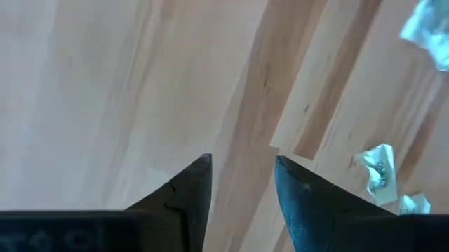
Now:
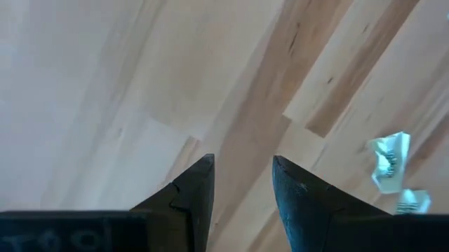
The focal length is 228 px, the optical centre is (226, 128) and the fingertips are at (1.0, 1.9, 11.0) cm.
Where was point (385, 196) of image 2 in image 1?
[384, 205]
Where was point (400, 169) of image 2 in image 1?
[391, 177]
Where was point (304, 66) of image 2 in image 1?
[281, 98]
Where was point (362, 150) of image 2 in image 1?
[351, 166]
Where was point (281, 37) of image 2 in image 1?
[255, 77]
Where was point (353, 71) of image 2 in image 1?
[326, 95]
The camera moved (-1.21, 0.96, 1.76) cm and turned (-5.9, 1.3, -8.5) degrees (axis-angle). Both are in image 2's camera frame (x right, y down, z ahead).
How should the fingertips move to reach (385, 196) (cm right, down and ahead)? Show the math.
Same point in image 1: (384, 205)
Lens distortion: small
Without the rotation = (384, 205) rotated by (5.9, -1.3, 8.5) degrees = (361, 200)
Parallax in x = 361 - 385 = -24 px
Pixels from centre = 361 - 226 = 135 px
Depth = (focal length · move right - pixels from centre · move ahead) / parallax = (228 · (-1.21) - 135 · 1.76) / (-24) = (-275.88 - 237.6) / (-24) = -513.48 / (-24) = 21.4 cm
Right of the camera ≈ 15.2 cm
Down from the camera ≈ 6.4 cm
From the fingertips = (right, down, depth) - fingertips = (15.2, 6.4, 21.4) - (1.0, 1.9, 11.0) = (14.2, 4.5, 10.4) cm
If I closed now, would that point be between the fingertips? no
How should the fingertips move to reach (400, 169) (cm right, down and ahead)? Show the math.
Same point in image 1: (391, 177)
Lens distortion: small
Without the rotation = (391, 177) rotated by (5.9, -1.3, 8.5) degrees = (373, 175)
Parallax in x = 373 - 400 = -27 px
Pixels from centre = 373 - 226 = 147 px
Depth = (focal length · move right - pixels from centre · move ahead) / parallax = (228 · (-1.21) - 147 · 1.76) / (-27) = (-275.88 - 258.72) / (-27) = -534.6 / (-27) = 19.8 cm
Right of the camera ≈ 15.3 cm
Down from the camera ≈ 3.6 cm
From the fingertips = (right, down, depth) - fingertips = (15.3, 3.6, 19.8) - (1.0, 1.9, 11.0) = (14.3, 1.7, 8.8) cm
If I closed now, would that point be between the fingertips? no
